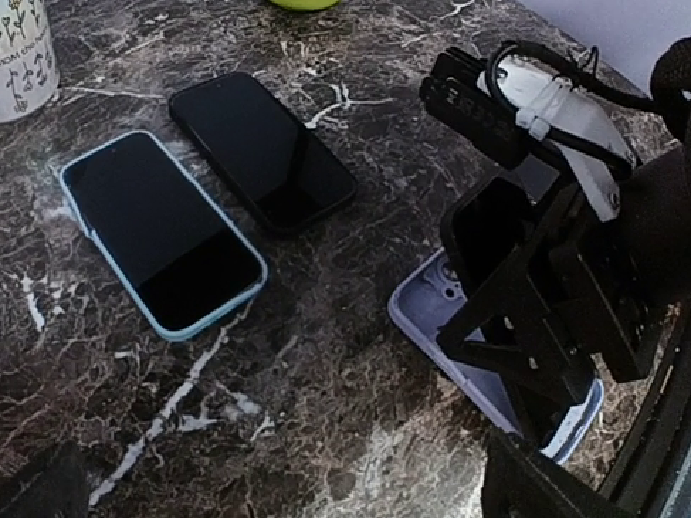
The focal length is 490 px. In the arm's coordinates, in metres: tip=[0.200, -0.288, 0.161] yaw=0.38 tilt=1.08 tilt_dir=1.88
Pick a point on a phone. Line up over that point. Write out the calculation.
Phone: pixel (275, 163)
Where the gripper would land: (245, 508)
Error right in the image: about 0.015 m
Error up in the image: about 0.217 m
Image right, in the arm's axes = (cos(yaw), sin(yaw)) = (cos(0.38), sin(0.38)) = (0.929, 0.371)
Image up, in the arm's axes = (-sin(yaw), cos(yaw)) = (-0.371, 0.929)
Move = error right * image right + error up * image up = 0.015 * (0.929, 0.371) + 0.217 * (-0.371, 0.929) = (-0.067, 0.207) m
Target = tip + move = (0.200, -0.288) + (-0.067, 0.207) = (0.133, -0.081) m
Length of the move = sqrt((-0.067)^2 + 0.207^2) = 0.218 m
Lined up already (within 0.02 m)? 0.218 >= 0.02, so no
